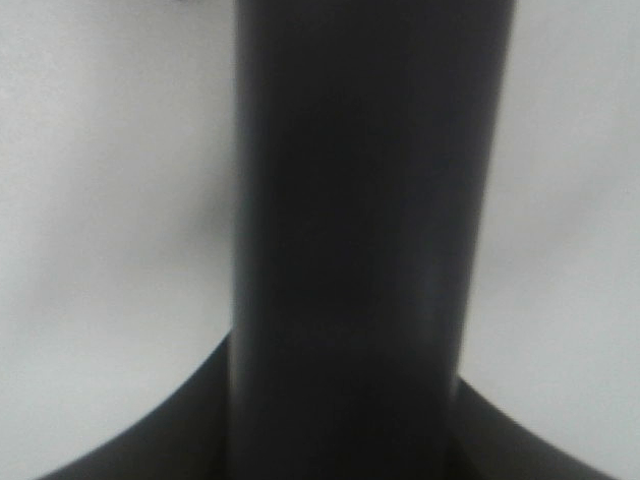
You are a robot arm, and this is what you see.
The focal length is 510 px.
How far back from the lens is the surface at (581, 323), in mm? 203 millimeters
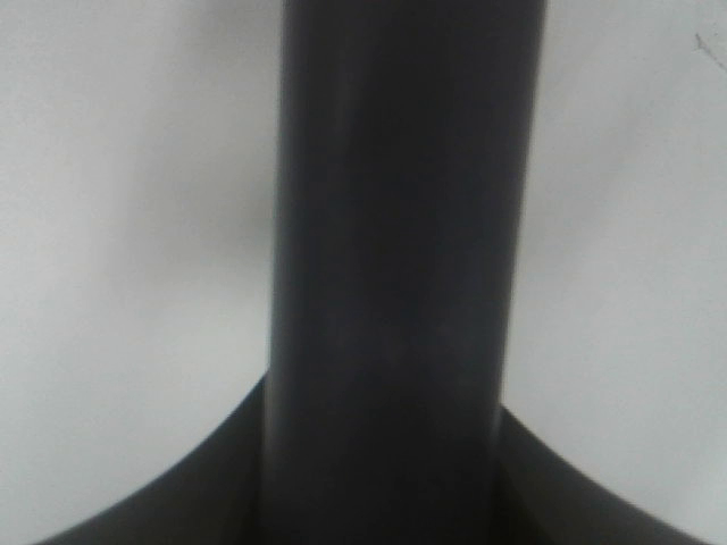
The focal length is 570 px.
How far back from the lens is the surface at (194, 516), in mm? 65 millimeters
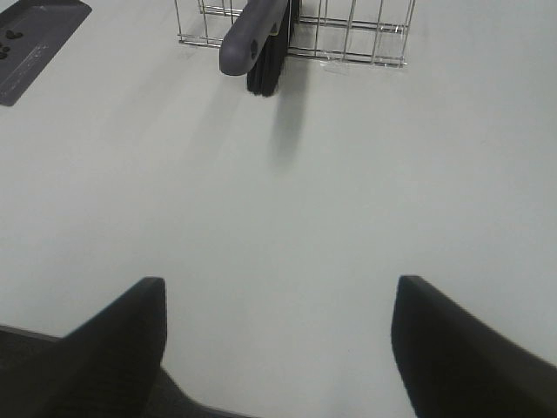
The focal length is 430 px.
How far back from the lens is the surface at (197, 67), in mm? 557 millimeters
